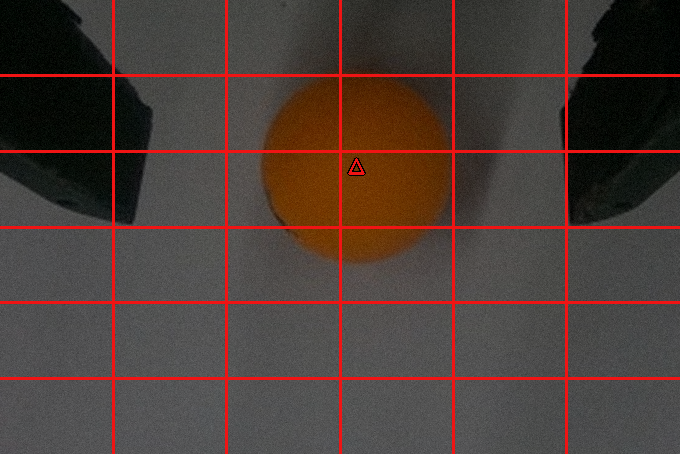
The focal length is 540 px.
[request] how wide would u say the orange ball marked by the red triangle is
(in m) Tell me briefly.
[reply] Something like 0.038 meters.
